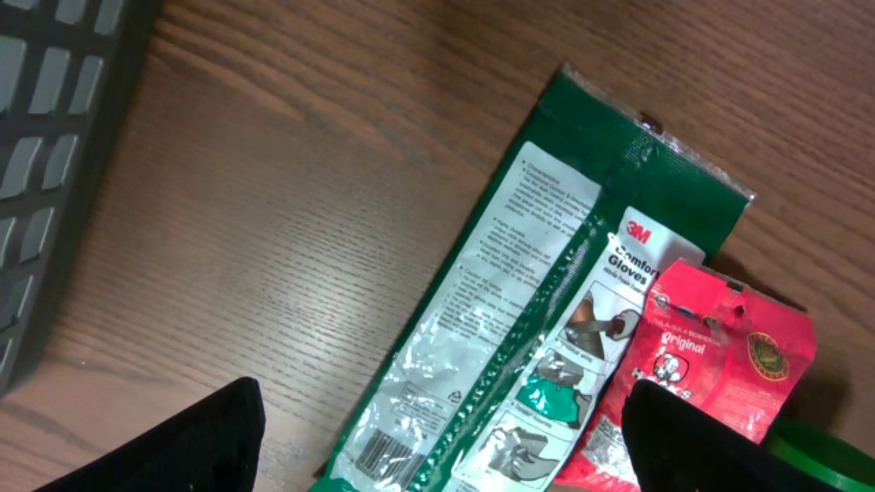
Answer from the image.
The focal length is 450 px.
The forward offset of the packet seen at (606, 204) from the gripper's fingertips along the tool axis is 17 centimeters.
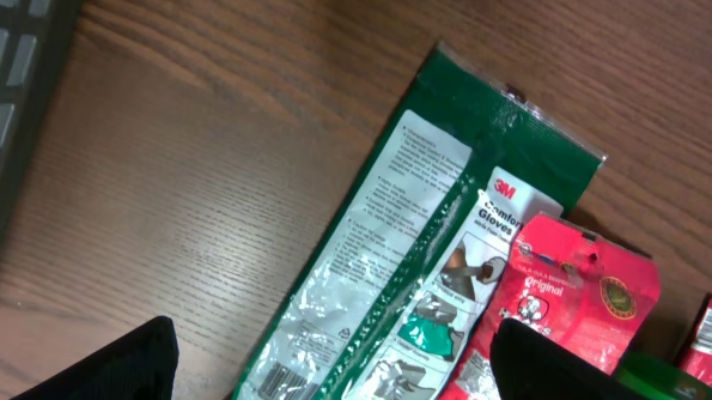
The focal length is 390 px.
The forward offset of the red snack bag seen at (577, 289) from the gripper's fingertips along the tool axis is 13 centimeters.
